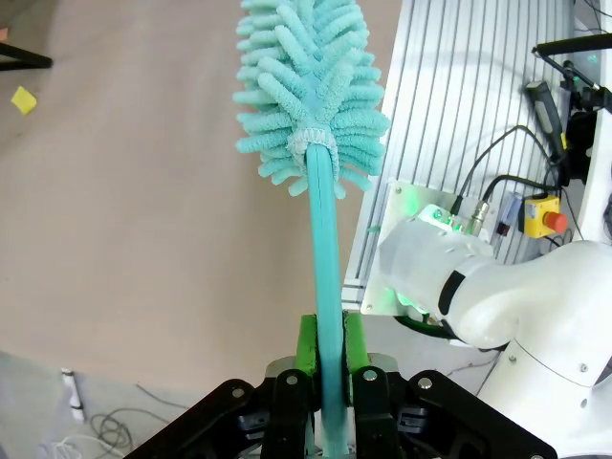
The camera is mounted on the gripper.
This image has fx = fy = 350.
Relative to the duster handle near column 324, row 249, the spot at column 499, row 328 is further back by 208 mm.
Relative to the spot at column 483, row 415, the spot at column 120, row 285 is further back by 291 mm.
Relative to the spot at column 277, row 417, the spot at column 150, row 226 is further back by 274 mm.
Relative to the spot at column 536, row 311, the spot at column 228, row 137 is further back by 82 mm.
The duster handle near column 324, row 249 lies at a distance from the spot at column 483, row 415 of about 77 mm.
